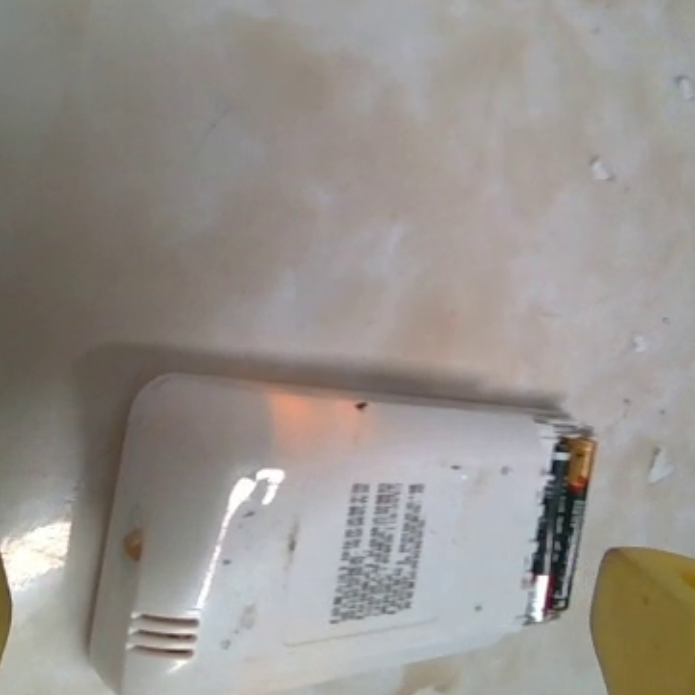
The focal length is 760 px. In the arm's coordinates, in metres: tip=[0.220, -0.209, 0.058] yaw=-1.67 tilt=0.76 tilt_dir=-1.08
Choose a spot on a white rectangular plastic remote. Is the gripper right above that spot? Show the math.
White rectangular plastic remote: at (328, 540)
Where the gripper would land: (184, 518)
Offset right in the image ~ 0.028 m
Offset up in the image ~ -0.009 m
Image right, in the arm's axes = (cos(yaw), sin(yaw)) = (cos(-1.67), sin(-1.67)) = (-0.099, -0.995)
Image up, in the arm's axes = (-sin(yaw), cos(yaw)) = (0.995, -0.099)
Move = offset right * image right + offset up * image up = 0.028 * (-0.099, -0.995) + (-0.009) * (0.995, -0.099) = (-0.012, -0.027) m
Target = tip + move = (0.220, -0.209) + (-0.012, -0.027) = (0.208, -0.236) m
Distance to move = sqrt((-0.012)**2 + (-0.027)**2) = 0.030 m
Lined up (within 0.02 m)? 0.030 >= 0.02, so no
